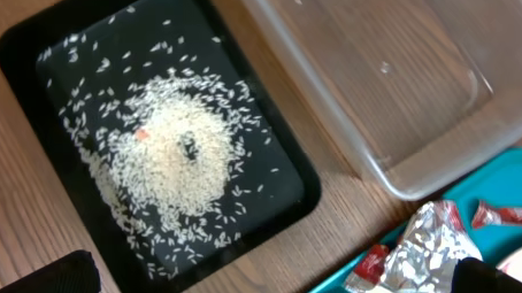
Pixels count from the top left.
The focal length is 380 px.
what move, relative to the hand itself, reaches the foil seen at (401, 277)
Answer in centimetres. Use a full sentence.
The three-part move needed to put the fingertips on the foil seen at (401, 277) is 10.4 centimeters right, 16.3 centimeters down and 15.4 centimeters forward.
